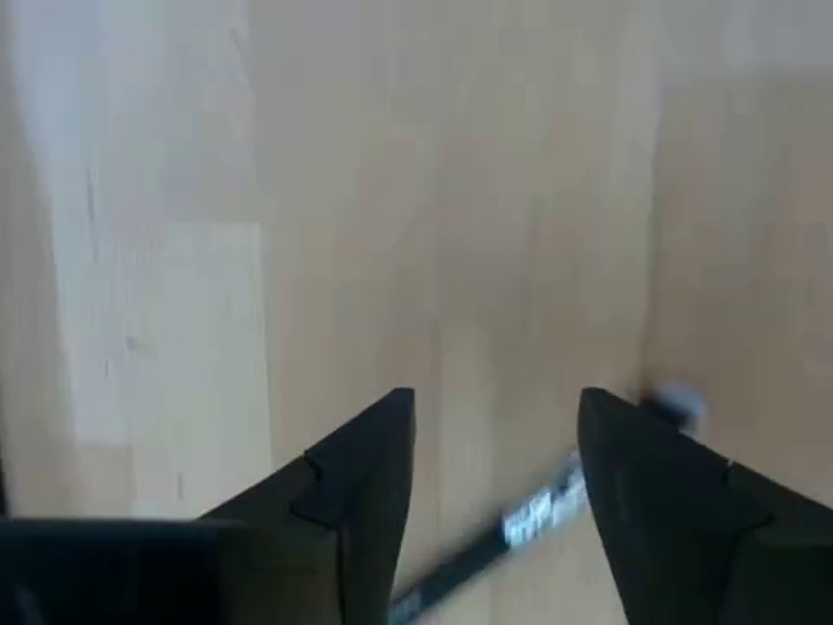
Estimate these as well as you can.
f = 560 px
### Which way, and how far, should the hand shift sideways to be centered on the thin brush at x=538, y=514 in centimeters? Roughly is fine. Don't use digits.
right one centimetre

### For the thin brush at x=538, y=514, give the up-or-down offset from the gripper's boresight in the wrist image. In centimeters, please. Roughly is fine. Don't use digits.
down three centimetres

